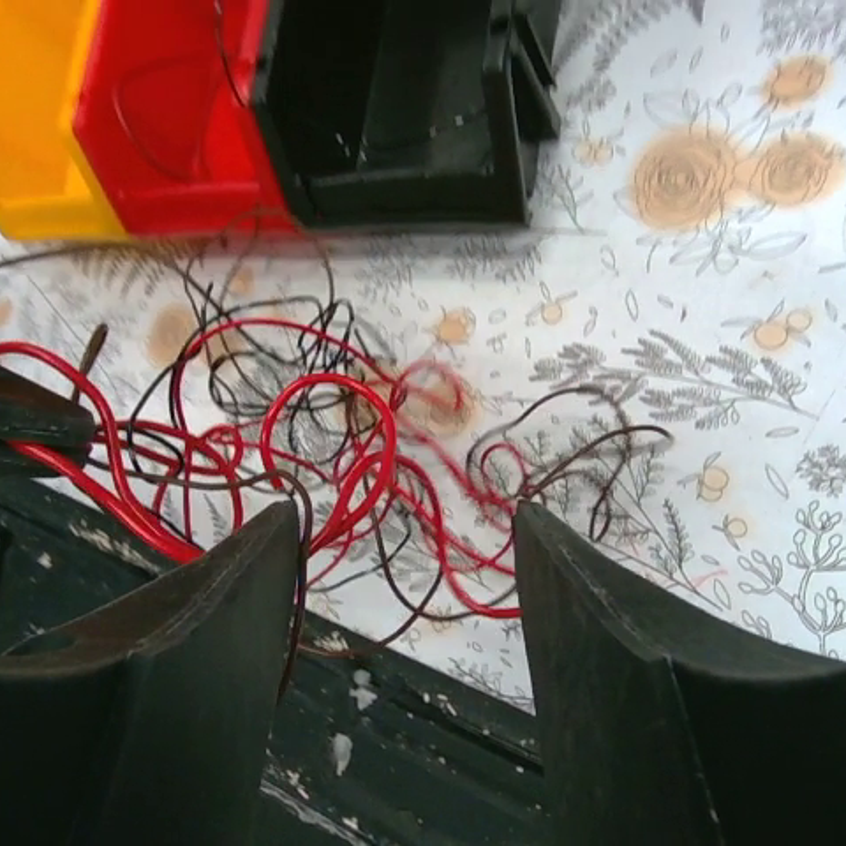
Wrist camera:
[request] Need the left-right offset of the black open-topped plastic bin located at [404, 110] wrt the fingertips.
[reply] left by 0.4 centimeters
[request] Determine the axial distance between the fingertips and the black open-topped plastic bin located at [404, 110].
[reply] 27.6 centimeters
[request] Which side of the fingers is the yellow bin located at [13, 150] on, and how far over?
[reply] left by 25.9 centimeters
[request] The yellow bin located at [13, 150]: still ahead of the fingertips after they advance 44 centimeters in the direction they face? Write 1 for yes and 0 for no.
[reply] 0
